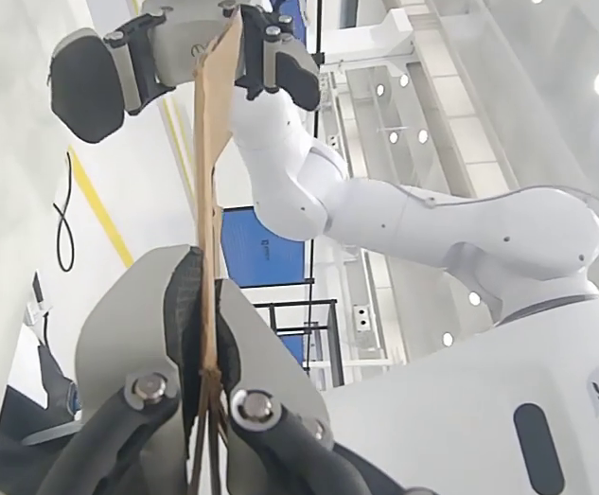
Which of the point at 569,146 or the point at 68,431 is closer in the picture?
the point at 68,431

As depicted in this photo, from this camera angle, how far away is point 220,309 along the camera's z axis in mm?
112

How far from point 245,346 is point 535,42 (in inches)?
235.60

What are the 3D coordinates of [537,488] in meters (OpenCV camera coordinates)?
(0.178, 0.180, 0.354)

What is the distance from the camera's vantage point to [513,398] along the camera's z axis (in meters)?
0.396

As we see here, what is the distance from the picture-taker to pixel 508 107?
547.3 centimetres

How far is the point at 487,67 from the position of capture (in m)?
5.667

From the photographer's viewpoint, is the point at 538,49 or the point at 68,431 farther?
the point at 538,49

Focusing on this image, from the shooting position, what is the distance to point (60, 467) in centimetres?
6.5

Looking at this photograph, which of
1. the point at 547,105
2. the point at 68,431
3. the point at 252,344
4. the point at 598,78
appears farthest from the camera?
the point at 547,105

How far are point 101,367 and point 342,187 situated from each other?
1.625ft

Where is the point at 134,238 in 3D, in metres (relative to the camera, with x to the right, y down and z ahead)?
(-0.912, -0.054, 2.437)

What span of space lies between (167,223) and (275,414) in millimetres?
3199

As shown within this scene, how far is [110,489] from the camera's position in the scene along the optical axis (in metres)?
0.068

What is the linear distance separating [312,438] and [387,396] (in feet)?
1.336

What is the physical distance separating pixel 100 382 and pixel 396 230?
19.68 inches

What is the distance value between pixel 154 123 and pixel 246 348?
323.6cm

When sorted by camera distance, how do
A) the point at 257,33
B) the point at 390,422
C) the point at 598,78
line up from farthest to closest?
the point at 598,78 → the point at 390,422 → the point at 257,33

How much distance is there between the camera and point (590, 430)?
1.149 ft

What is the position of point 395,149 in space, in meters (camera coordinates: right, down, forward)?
(1.202, -1.254, 6.275)

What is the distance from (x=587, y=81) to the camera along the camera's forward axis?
4689 mm

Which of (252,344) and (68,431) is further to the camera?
(68,431)

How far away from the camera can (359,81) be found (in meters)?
6.453
